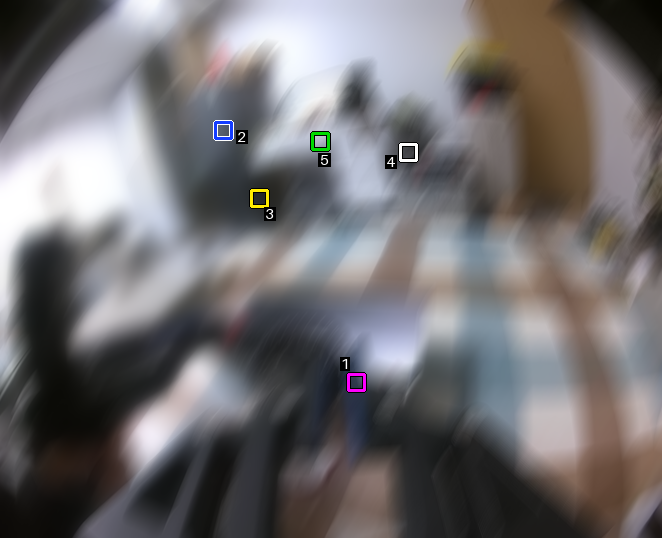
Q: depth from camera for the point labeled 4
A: Around 1.71 m.
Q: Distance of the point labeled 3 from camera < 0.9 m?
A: No.
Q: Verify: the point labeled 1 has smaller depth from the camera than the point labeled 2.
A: Yes.
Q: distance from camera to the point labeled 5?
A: Around 1.47 m.
